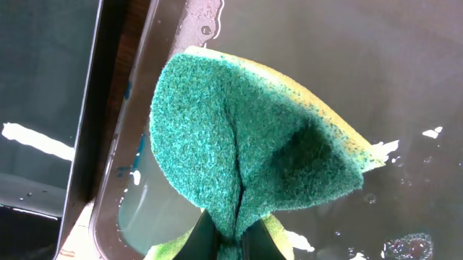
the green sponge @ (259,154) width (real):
2.3 in
